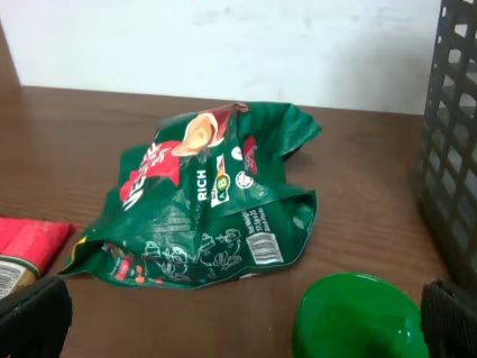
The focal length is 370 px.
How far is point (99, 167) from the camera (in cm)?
45.6
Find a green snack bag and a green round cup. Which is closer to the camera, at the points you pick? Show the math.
Green snack bag: pixel (203, 223), depth ~ 27.2 cm
Green round cup: pixel (358, 332), depth ~ 18.0 cm
Comparison: 18.0 < 27.2
Closer to the camera: green round cup
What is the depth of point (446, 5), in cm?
28.9
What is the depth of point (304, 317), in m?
0.19
